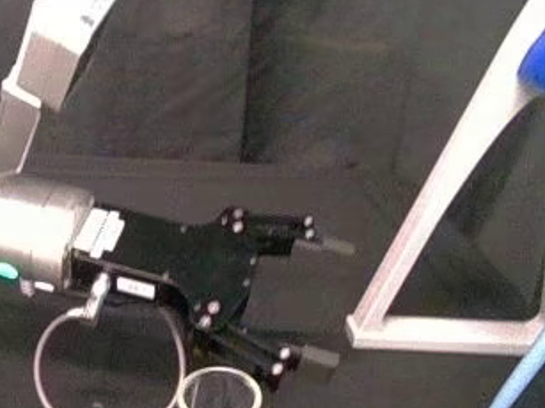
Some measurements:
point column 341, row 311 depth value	56.6 centimeters
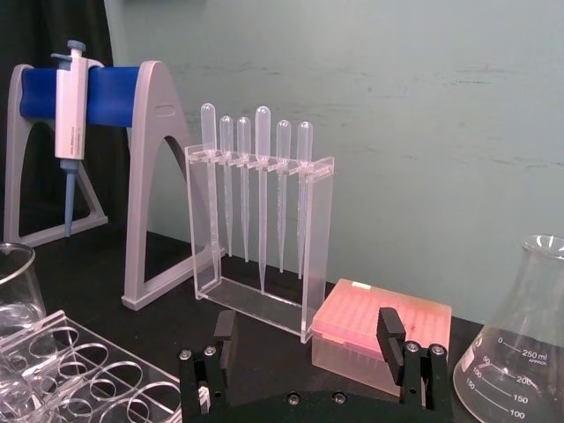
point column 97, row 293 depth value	44.7 centimeters
